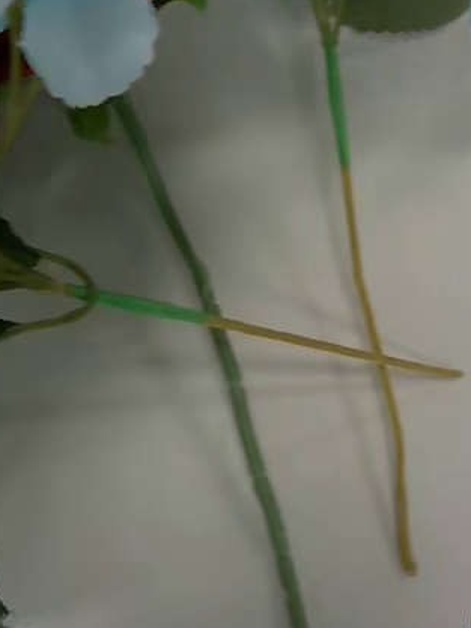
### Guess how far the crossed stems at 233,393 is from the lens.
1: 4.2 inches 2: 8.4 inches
2

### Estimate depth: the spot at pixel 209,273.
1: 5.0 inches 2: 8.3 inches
2

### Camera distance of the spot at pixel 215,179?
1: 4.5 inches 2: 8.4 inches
2

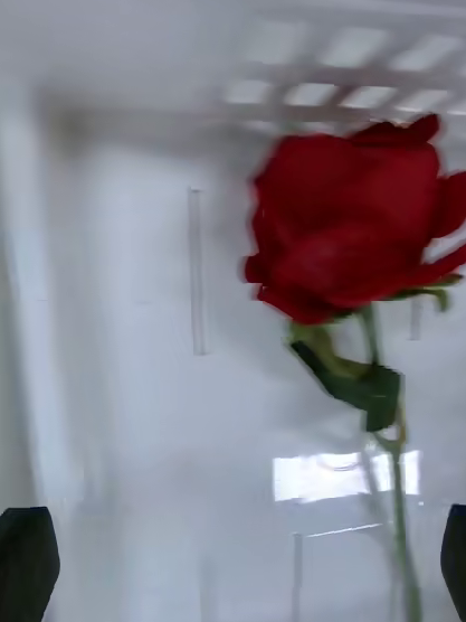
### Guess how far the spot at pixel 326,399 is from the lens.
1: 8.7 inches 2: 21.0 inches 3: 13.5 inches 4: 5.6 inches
1

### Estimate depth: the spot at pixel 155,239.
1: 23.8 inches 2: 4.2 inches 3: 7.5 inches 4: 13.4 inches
3

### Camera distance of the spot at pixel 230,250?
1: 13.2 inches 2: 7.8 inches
2

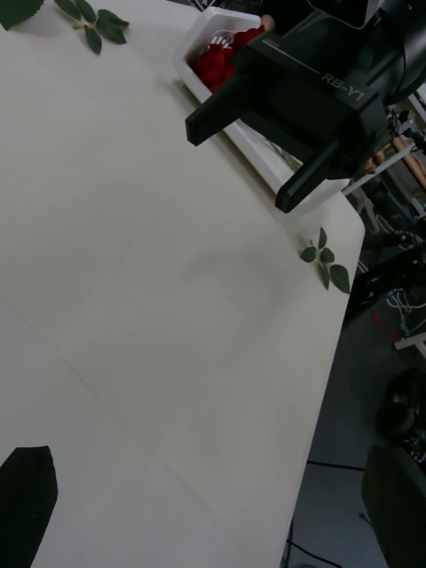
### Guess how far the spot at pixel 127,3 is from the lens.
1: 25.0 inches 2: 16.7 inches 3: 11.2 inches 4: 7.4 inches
1

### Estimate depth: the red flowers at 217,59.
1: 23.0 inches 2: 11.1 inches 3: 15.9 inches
1

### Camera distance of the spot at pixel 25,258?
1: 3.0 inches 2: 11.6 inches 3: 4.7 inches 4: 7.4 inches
2

